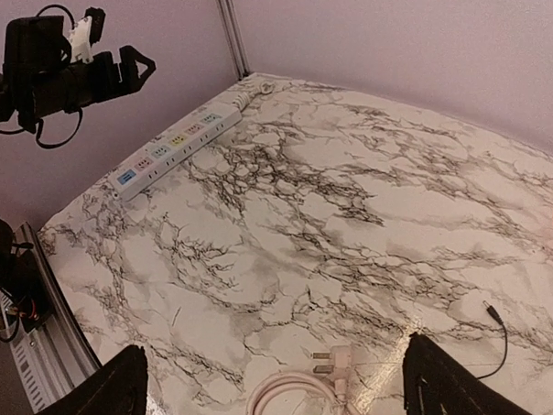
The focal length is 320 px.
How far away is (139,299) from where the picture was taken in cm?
39.4

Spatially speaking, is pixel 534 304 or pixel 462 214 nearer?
pixel 534 304

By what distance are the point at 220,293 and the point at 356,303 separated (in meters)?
0.166

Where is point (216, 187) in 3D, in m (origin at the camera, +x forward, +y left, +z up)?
(0.524, 0.101, 0.034)

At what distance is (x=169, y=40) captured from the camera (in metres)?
0.694

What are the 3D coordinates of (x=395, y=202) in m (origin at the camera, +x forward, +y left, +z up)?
(0.431, -0.169, 0.006)

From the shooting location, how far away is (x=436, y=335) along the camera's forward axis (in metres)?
0.294

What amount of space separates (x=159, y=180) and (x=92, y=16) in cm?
32.2

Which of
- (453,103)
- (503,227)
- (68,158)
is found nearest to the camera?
(503,227)

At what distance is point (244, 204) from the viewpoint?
484mm

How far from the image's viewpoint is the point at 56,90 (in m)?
0.299

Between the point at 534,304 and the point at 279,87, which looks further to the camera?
the point at 279,87

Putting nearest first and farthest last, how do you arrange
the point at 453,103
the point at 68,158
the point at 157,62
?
the point at 453,103
the point at 68,158
the point at 157,62

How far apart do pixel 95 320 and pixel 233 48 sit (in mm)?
786

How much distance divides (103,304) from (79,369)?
0.104 m

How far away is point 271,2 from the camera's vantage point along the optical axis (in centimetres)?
66.5

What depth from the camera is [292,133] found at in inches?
23.40

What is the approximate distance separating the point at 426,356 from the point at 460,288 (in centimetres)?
30.3

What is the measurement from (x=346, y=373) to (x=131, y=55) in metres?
0.455

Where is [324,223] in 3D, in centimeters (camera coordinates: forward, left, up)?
(43.1, -6.6, -2.1)

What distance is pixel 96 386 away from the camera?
65 millimetres

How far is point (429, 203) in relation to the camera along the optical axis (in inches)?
16.40
